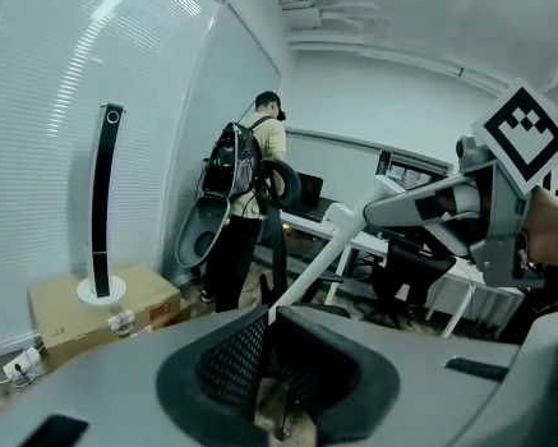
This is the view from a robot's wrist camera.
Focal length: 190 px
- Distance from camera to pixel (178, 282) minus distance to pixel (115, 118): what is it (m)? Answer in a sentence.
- It's 1.0m deeper.
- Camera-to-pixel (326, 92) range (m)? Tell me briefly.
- Looks like 2.0m.
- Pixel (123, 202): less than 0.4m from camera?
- No.
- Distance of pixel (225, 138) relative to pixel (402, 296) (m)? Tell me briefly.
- Close to 1.8m.
